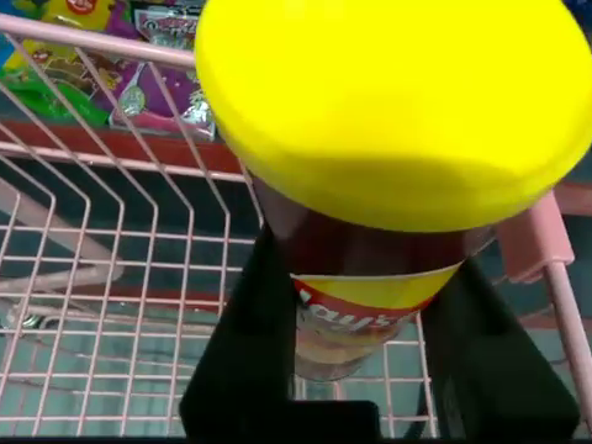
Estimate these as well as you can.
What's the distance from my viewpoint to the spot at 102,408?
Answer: 76.0 centimeters, roughly.
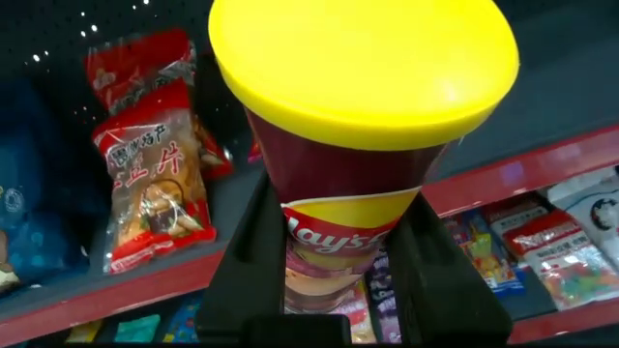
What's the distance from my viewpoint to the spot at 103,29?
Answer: 50.6 centimeters, roughly.
